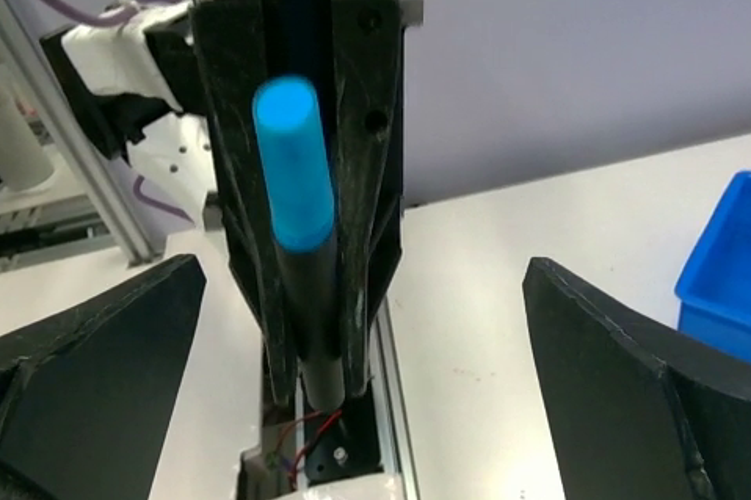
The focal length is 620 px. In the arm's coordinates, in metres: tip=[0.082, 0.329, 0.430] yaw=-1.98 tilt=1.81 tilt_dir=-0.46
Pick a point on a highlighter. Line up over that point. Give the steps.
Highlighter: at (292, 181)
Spot straight below the gripper: below the image
Gap right in the image: about -0.011 m
Gap up in the image: about 0.006 m
Image right, in the arm's axes = (cos(yaw), sin(yaw)) = (cos(-1.98), sin(-1.98)) = (-0.398, -0.917)
Image up, in the arm's axes = (-sin(yaw), cos(yaw)) = (0.917, -0.398)
Move = gap right * image right + gap up * image up = -0.011 * (-0.398, -0.917) + 0.006 * (0.917, -0.398) = (0.010, 0.008) m
Goal = tip + move = (0.082, 0.329) + (0.010, 0.008) = (0.092, 0.337) m
Length of the move = sqrt(0.010^2 + 0.008^2) = 0.013 m
Already lined up (within 0.02 m)? 0.013 < 0.02, so yes
